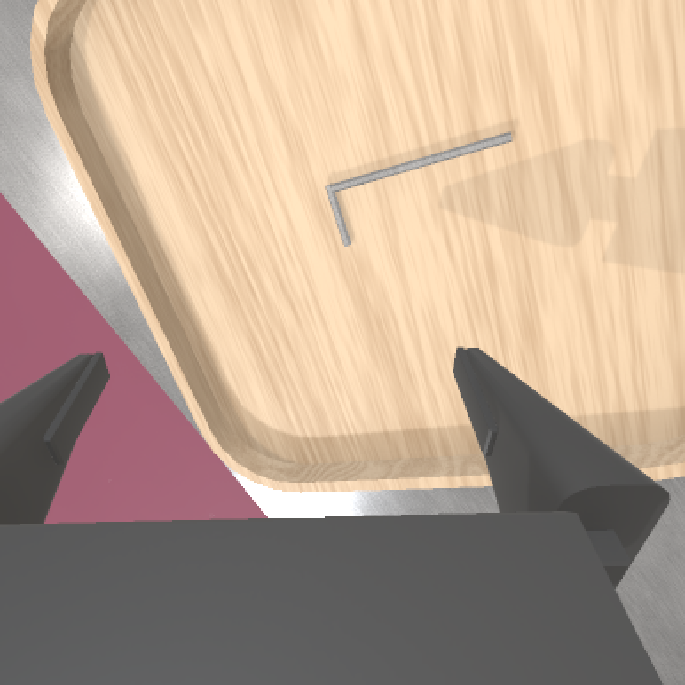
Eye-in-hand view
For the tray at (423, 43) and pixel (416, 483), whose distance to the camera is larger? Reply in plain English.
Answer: Comparing how far the tray at (423, 43) and pixel (416, 483) are from the camera, the farther is pixel (416, 483).
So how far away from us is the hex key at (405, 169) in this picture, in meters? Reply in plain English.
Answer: The hex key at (405, 169) lies at roughly 0.184 m from the camera.
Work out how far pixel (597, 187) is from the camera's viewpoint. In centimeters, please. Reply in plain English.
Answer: Pixel (597, 187) appears at a camera distance of 17.3 cm.
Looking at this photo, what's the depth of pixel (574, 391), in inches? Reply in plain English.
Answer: The z-distance from the camera to pixel (574, 391) is 8.6 in.
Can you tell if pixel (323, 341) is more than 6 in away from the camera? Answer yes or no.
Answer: yes
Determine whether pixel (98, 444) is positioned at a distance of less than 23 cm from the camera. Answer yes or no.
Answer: no
